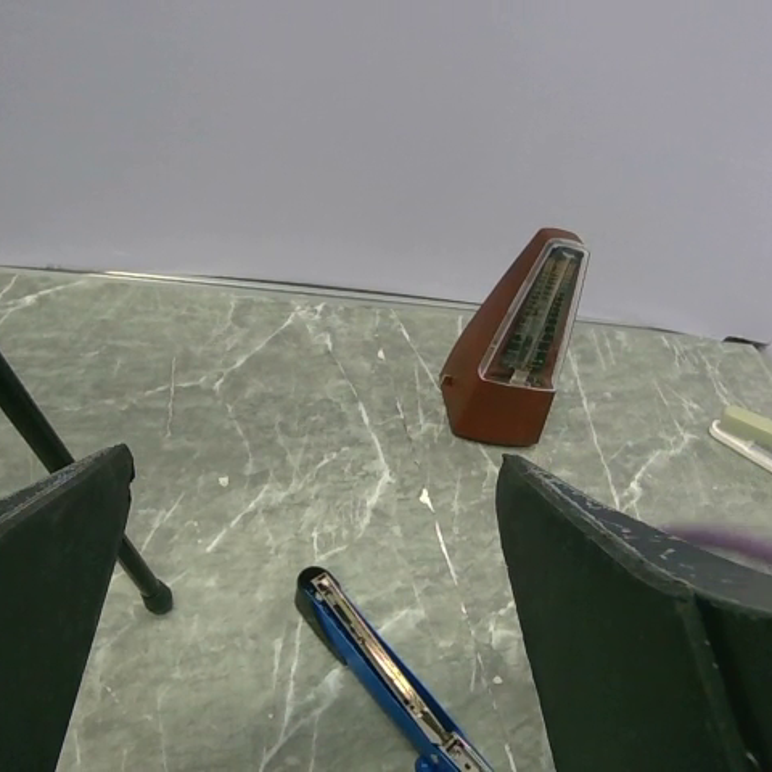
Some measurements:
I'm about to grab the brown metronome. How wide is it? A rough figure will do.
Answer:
Around 10 cm across.
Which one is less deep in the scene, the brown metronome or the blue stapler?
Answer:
That's the blue stapler.
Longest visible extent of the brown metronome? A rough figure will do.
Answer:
Around 20 cm, longest side.
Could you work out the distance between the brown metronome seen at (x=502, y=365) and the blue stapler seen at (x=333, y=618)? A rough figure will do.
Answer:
Approximately 29 cm.
